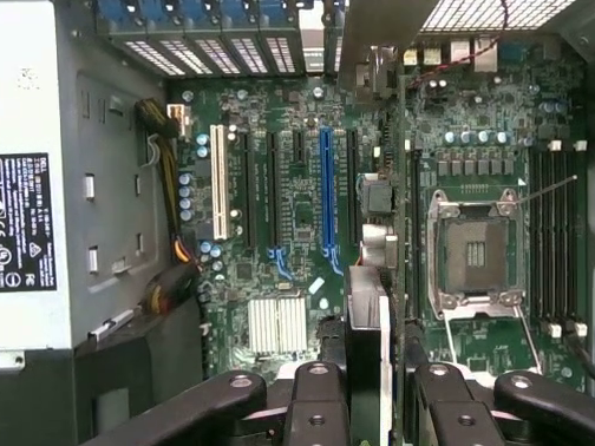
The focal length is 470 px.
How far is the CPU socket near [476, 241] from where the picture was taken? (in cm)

The camera is 36.6 centimeters from the CPU socket near [476, 241].

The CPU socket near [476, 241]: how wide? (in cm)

Roughly 7.7 centimeters.

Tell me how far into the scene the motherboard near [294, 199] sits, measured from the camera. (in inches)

Depth: 14.2 inches.

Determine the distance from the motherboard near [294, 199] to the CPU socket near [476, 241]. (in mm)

Roughly 146 millimeters in a straight line.

